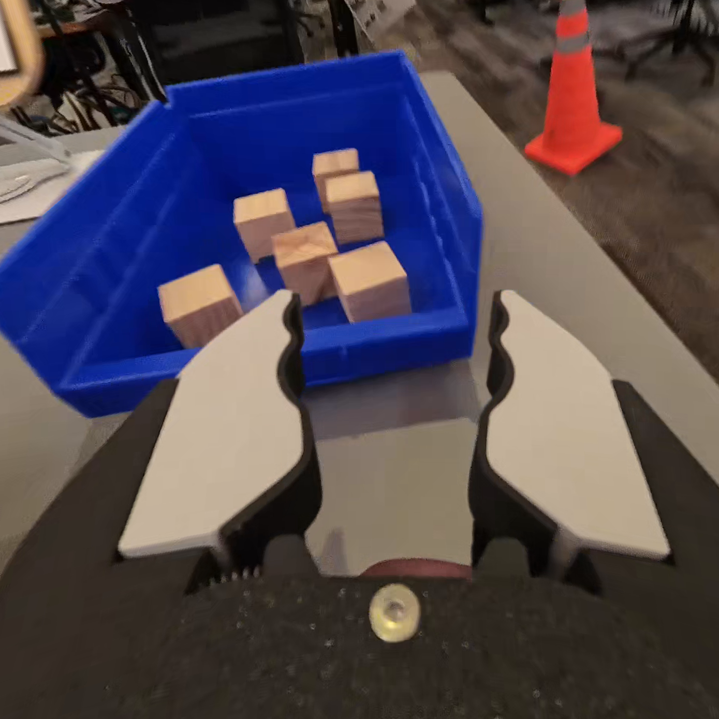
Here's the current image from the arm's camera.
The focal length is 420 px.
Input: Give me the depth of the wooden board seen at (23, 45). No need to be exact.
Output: 14 inches
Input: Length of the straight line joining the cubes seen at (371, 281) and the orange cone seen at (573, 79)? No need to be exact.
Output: 68 inches
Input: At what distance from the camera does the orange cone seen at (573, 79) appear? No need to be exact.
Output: 55 inches
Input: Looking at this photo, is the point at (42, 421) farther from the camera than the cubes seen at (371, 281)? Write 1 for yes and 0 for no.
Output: 1
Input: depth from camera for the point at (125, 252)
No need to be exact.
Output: 11 inches
